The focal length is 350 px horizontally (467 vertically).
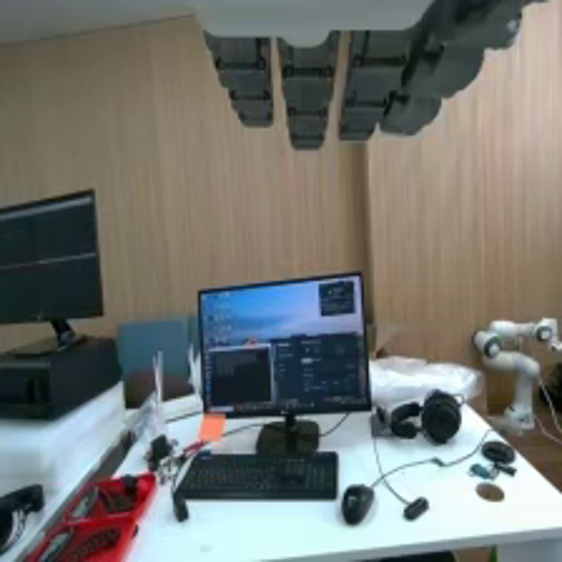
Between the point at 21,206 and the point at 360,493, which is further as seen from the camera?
the point at 21,206

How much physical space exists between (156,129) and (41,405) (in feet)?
6.964

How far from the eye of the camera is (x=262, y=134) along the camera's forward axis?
8.997 ft

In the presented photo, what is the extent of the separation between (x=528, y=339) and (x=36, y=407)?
3009mm

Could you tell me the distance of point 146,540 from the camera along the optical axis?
2.653 ft

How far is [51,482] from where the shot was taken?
0.994m

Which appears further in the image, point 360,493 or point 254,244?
point 254,244

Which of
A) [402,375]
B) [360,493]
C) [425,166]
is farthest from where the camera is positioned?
[425,166]

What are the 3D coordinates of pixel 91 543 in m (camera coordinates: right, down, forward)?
(-0.446, 0.459, 0.787)

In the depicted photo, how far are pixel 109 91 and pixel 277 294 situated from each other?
2.440m

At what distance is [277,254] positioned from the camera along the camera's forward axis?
2.803 metres

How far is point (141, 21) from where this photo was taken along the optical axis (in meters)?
2.634

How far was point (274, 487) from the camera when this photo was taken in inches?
35.55

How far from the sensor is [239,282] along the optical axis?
2828mm

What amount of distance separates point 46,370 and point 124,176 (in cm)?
200.2

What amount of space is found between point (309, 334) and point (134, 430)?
639 mm

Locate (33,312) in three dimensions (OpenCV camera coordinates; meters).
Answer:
(-0.898, 0.088, 1.220)

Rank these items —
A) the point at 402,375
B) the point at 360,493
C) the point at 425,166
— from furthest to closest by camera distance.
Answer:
the point at 425,166
the point at 402,375
the point at 360,493

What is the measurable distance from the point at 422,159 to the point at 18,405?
2.534 meters

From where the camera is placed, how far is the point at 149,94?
2.747 meters

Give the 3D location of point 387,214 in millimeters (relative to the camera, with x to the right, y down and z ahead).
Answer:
(755, -362, 2522)

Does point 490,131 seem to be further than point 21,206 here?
Yes

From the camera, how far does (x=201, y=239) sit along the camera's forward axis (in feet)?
9.235
